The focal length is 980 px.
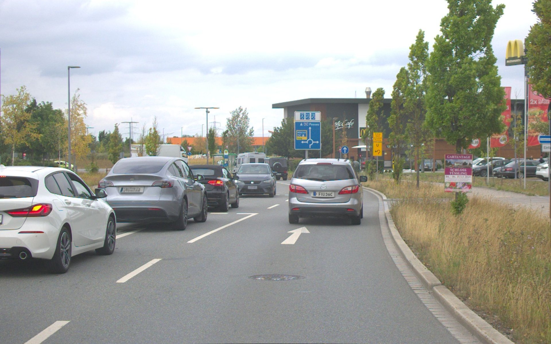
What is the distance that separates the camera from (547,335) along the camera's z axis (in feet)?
26.4

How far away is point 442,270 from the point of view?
13.0 metres

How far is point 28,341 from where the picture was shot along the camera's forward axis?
27.1ft

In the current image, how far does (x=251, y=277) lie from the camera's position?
12874 mm

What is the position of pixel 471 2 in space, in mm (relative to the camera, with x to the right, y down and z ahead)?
(4380, -3656, 21758)

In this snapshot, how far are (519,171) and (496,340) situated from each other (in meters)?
71.4

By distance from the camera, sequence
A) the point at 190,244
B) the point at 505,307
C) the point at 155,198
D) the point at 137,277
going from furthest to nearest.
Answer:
the point at 155,198 → the point at 190,244 → the point at 137,277 → the point at 505,307

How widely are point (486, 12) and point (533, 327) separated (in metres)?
14.5

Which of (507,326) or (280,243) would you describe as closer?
(507,326)

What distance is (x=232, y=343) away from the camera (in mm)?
8337

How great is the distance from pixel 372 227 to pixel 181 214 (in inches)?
195

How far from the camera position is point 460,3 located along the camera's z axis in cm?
2184

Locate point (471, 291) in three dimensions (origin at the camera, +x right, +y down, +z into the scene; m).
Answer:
(2.16, 1.33, 10.69)

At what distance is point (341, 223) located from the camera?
2441cm

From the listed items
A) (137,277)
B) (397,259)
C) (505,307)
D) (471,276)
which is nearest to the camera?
(505,307)

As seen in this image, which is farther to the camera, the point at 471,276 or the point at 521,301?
the point at 471,276

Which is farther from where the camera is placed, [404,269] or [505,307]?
[404,269]

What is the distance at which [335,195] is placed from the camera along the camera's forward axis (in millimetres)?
22723

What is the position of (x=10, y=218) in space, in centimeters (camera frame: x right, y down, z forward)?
(-331, 63, 1237)

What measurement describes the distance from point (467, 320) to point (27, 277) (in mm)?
6230

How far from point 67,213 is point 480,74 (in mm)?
11284

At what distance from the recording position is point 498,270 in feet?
38.9

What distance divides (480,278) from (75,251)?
535cm
